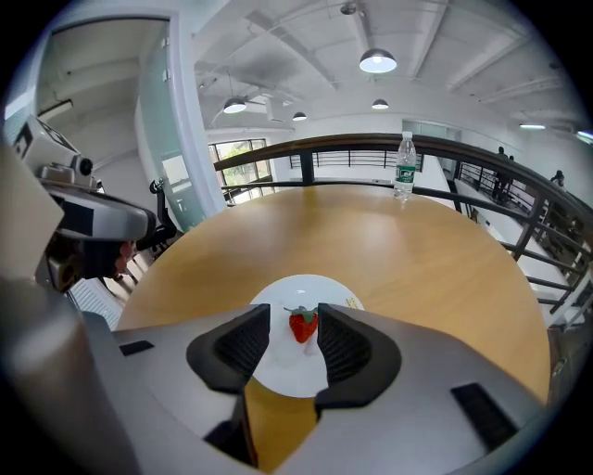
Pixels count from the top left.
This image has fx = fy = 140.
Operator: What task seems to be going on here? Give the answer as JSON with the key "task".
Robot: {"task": "picking up or placing a strawberry on a white plate"}
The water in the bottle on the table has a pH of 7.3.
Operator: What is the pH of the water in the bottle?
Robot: pH 7.3
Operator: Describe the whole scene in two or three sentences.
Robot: A gripper with dark ribbed jaws reaches over a wooden table, where a strawberry sits on a white plate. A clear bottle with a green label stands near the far edge of the table. Beyond it are a dark railing and a bright white indoor space with hanging lamps.
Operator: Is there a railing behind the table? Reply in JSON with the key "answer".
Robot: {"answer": "yes"}
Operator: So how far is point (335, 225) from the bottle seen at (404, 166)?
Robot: 332 mm
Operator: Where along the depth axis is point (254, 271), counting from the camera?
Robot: 255 mm
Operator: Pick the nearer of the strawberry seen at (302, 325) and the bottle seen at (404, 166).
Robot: the strawberry
